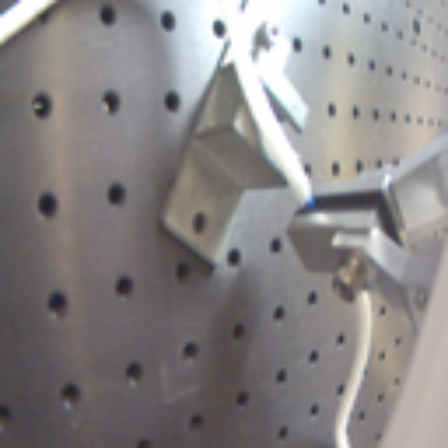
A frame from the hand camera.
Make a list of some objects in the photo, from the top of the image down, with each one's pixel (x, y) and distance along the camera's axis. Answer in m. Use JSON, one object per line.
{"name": "white cable", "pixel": [281, 155], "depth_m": 0.122}
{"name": "metal angle bracket", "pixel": [222, 159], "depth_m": 0.140}

